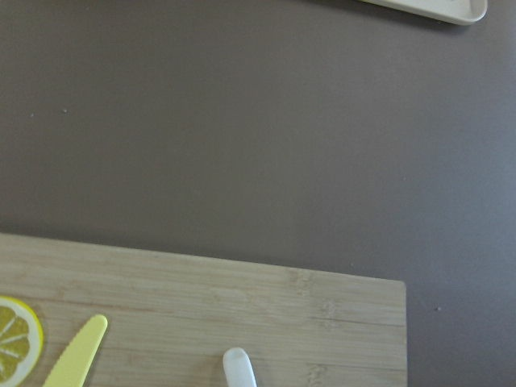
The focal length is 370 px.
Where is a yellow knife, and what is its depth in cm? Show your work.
Location: (68, 372)
Edge pixels: (67, 347), (91, 362)
Span in pixels = √((91 - 67)² + (362 - 347)²) = 28 px
Actual span ≈ 1.7 cm
Depth = focal length · actual span / span in pixels = 370 · 1.7 / 28 = 22.5 cm
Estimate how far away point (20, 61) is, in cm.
28.1
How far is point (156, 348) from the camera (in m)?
0.238
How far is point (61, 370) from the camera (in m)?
0.220
